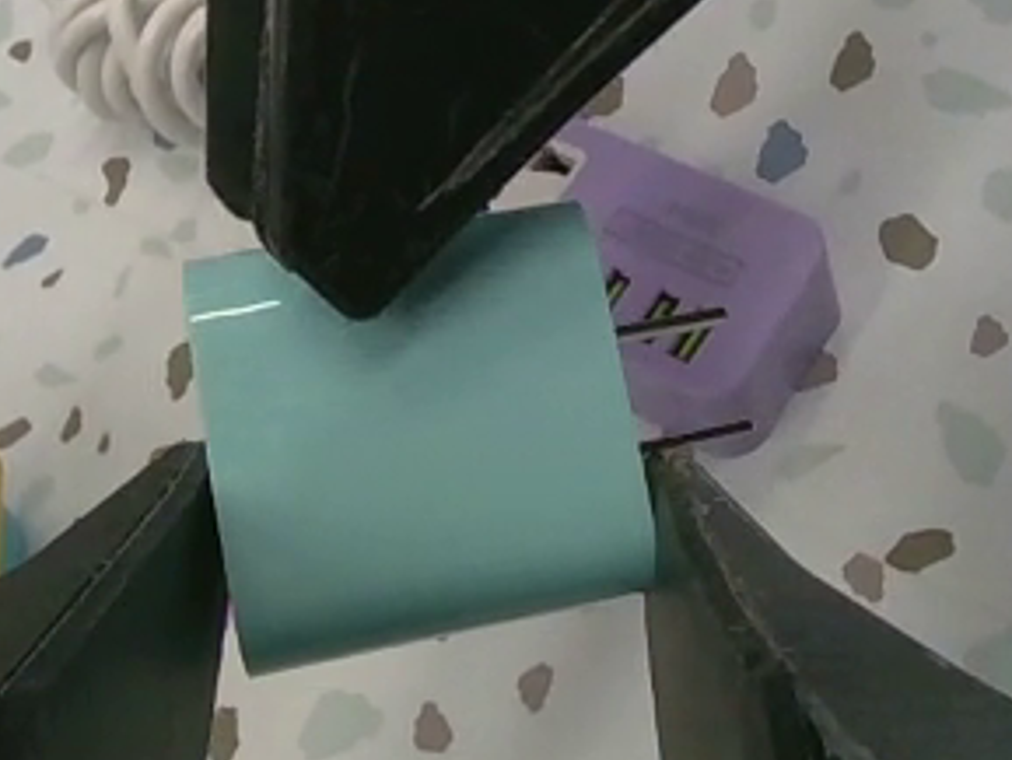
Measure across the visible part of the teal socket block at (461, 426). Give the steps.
Physical span: about 4.0 cm
Opposite edges: (212, 469), (623, 399)
Apparent span = sqrt((623 - 212)^2 + (469 - 399)^2) = 417 px
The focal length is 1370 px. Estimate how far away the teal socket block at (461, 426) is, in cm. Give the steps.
Depth = focal length * physical span / apparent span = 1370 * 4.0 / 417 = 13.1 cm
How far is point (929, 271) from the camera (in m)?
0.311
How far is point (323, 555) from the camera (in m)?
0.127
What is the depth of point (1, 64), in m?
0.472
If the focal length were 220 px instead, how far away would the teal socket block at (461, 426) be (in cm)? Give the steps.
Depth = focal length * physical span / apparent span = 220 * 4.0 / 417 = 2.1 cm
